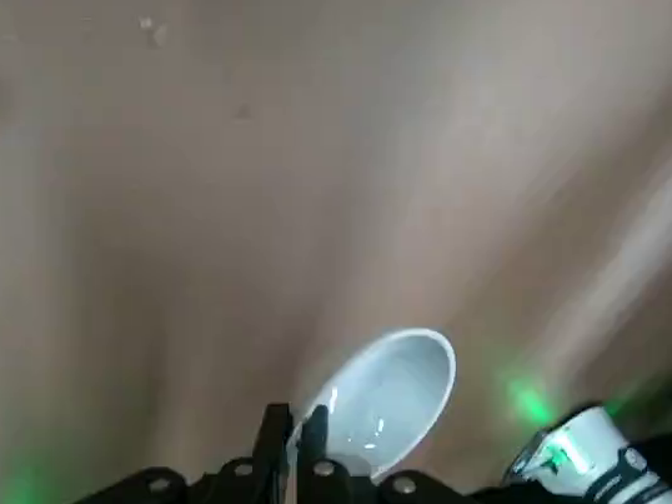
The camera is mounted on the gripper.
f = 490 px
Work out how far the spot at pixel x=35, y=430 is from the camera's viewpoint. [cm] approximately 42.2 cm
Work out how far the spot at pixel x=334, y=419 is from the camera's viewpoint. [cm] approximately 15.4 cm
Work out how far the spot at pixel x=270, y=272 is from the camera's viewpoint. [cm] approximately 42.6 cm
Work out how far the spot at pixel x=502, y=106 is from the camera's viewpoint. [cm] approximately 42.1 cm
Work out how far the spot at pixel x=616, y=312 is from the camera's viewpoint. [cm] approximately 75.2 cm
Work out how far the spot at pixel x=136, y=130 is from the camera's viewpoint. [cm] approximately 31.1 cm
